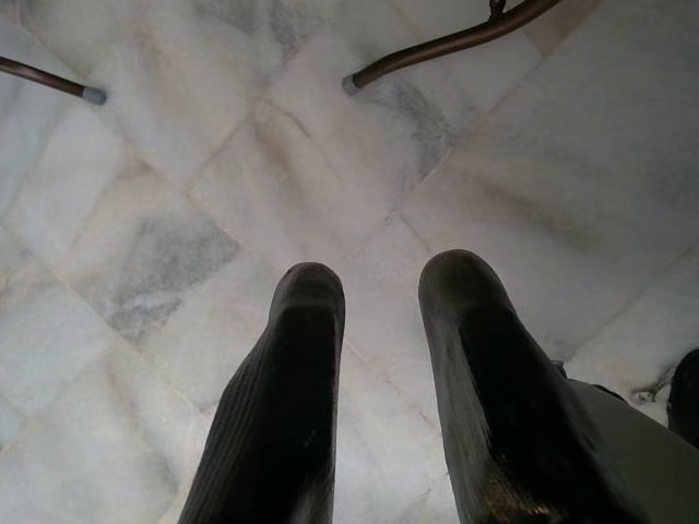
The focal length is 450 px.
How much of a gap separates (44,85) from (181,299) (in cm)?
45.0

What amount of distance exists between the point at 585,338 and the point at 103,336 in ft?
2.391

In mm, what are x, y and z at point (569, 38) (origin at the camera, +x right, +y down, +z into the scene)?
(293, -302, 598)

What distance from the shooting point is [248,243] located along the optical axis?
67.5cm

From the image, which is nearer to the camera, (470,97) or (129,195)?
(470,97)

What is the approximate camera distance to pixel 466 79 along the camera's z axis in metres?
0.622

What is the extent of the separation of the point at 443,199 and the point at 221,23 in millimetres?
443

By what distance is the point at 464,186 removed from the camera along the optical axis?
622 millimetres

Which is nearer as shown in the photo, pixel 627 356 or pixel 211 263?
pixel 627 356

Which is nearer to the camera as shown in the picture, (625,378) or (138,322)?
(625,378)

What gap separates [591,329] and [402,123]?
0.381 meters

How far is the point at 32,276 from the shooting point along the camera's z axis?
74.9 centimetres

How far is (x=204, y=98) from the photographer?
2.271 ft

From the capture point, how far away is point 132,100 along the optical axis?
718 mm

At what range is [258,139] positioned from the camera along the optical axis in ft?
2.216

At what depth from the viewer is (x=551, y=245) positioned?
60.0cm

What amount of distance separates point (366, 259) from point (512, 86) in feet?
1.029

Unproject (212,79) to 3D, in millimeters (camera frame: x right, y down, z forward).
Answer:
(-220, -284, 690)

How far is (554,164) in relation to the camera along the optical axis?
0.601m

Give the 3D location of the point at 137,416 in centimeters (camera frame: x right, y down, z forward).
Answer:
(-34.5, 24.8, 70.6)

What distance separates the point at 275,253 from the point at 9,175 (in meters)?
0.509
